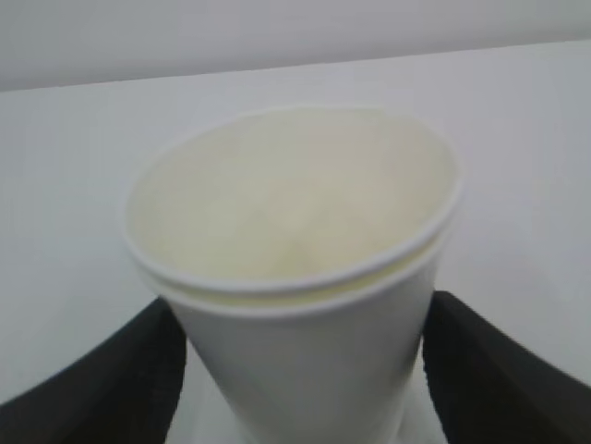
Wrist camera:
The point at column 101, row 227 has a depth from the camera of 9 inches.
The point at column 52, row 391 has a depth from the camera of 3 inches.
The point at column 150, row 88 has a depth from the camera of 15 inches.
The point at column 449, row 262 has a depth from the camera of 8 inches.
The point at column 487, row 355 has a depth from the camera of 3 inches.
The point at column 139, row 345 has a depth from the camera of 4 inches.
